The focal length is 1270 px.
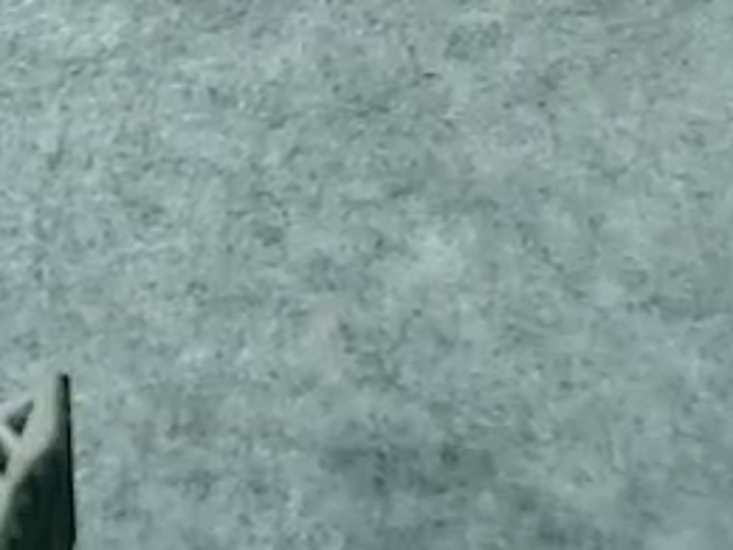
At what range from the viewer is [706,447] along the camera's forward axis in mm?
180

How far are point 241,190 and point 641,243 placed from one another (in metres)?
0.063

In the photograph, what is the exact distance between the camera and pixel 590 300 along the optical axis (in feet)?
0.630

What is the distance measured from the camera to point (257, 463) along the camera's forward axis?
0.186 m

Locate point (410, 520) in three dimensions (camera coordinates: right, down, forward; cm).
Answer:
(0.6, 3.4, 18.0)

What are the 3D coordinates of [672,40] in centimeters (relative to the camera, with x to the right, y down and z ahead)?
(4.9, -3.8, 21.2)

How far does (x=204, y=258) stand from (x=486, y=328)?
46mm

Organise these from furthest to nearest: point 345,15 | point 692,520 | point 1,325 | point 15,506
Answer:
point 345,15
point 1,325
point 692,520
point 15,506

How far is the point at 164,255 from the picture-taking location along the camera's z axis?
20.4 centimetres

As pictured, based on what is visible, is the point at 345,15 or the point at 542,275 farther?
the point at 345,15

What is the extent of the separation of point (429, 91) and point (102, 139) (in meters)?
0.056

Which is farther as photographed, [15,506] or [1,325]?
[1,325]

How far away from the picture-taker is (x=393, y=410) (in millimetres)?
188

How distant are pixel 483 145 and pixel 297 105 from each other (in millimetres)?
32

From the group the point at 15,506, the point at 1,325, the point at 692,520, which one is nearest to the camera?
the point at 15,506

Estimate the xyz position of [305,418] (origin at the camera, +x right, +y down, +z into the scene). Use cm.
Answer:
(-0.9, 2.1, 18.9)

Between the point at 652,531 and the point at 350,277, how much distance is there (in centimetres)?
5.6

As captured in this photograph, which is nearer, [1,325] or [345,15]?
[1,325]

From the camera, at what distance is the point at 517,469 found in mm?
182

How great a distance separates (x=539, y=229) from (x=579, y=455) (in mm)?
36

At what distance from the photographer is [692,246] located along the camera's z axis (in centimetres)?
19.4

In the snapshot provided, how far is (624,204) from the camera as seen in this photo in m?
0.199

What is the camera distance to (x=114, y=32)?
0.744 ft
